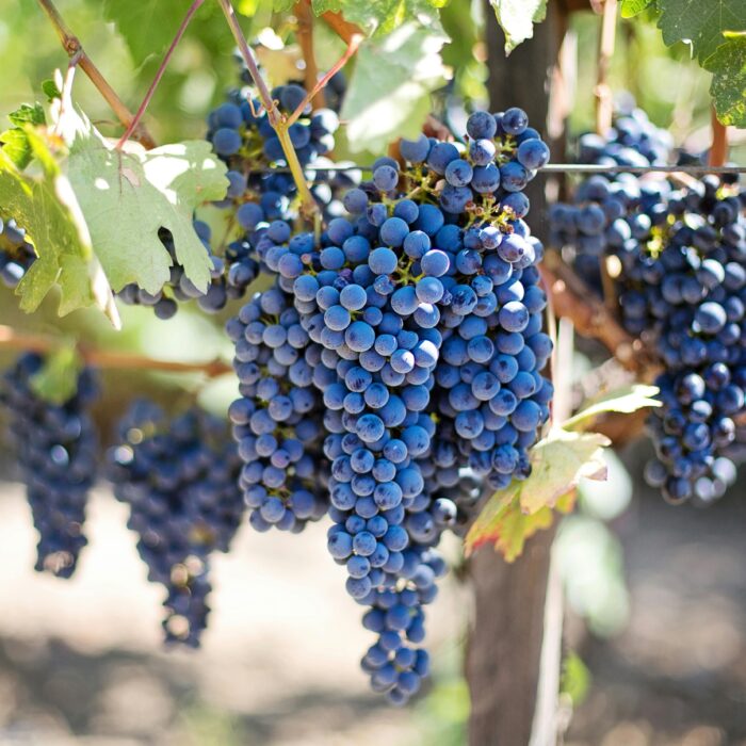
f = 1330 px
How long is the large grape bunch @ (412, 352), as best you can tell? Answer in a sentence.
The maximum extent of the large grape bunch @ (412, 352) is roughly 25.5 cm.
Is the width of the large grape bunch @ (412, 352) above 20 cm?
no
